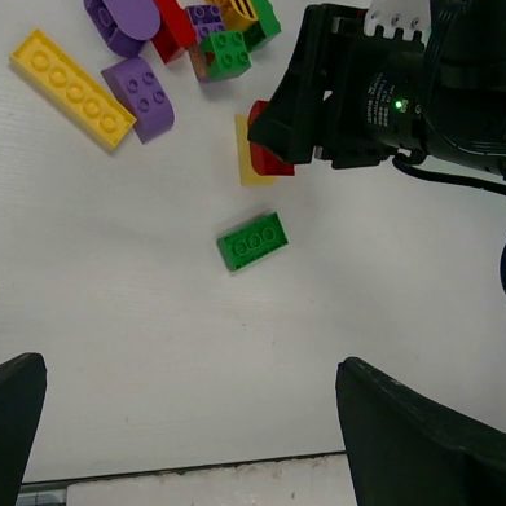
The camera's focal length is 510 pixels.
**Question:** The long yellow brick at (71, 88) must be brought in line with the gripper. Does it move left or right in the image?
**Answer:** Right

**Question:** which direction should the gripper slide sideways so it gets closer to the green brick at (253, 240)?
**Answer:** Right

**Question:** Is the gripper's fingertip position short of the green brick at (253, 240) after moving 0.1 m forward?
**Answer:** Yes

